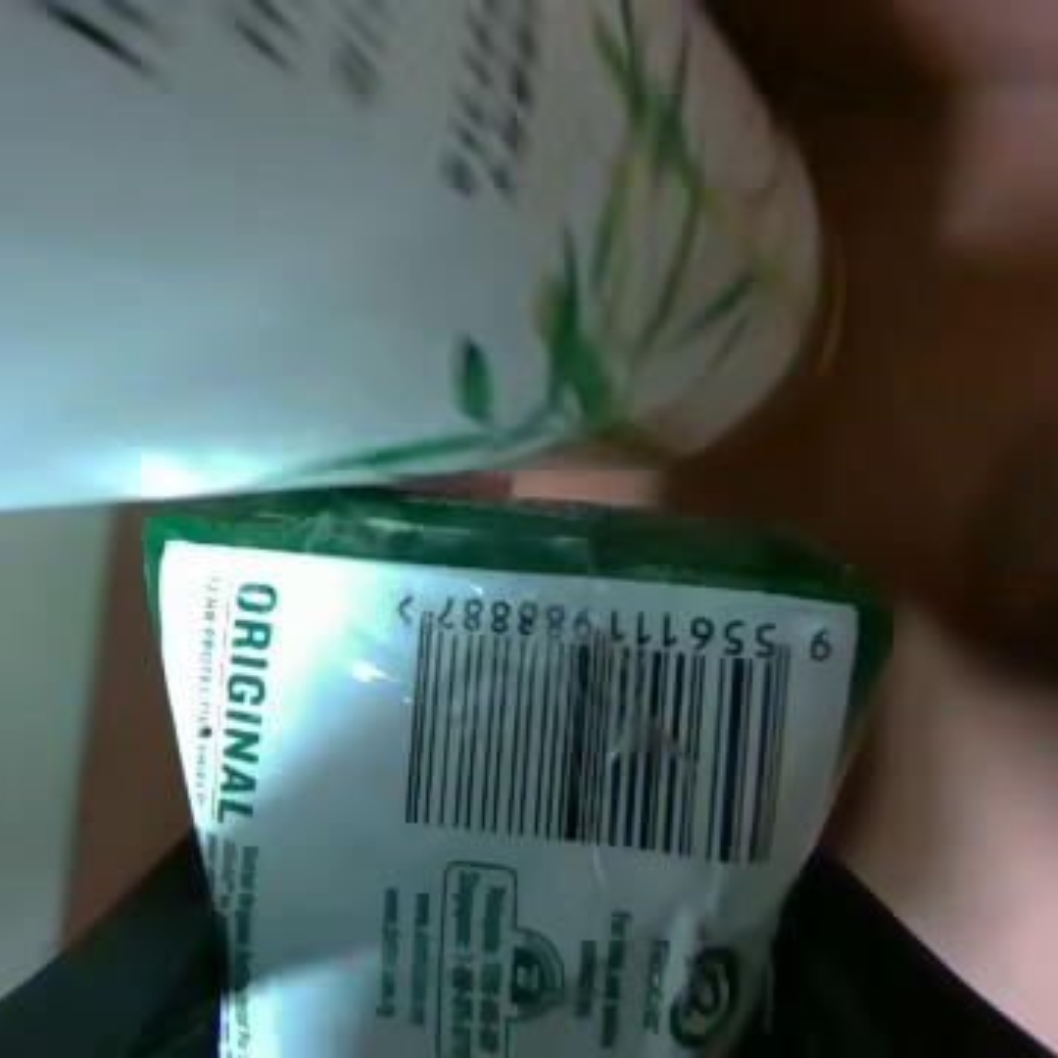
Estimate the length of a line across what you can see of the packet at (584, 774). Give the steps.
Physical span ≈ 4.6 cm
Opposite edges: (186, 774), (839, 774)
Span in the image = 839 − 186 = 653 px
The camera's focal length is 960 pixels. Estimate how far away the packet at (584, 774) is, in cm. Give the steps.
Distance = focal length × physical span / span in the image = 960 × 4.6 / 653 = 6.8 cm
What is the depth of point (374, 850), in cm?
6.8
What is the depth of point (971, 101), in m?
0.12
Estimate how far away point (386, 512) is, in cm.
7.5
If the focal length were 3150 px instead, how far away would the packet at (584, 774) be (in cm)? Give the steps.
Distance = focal length × physical span / span in the image = 3150 × 4.6 / 653 = 22.2 cm
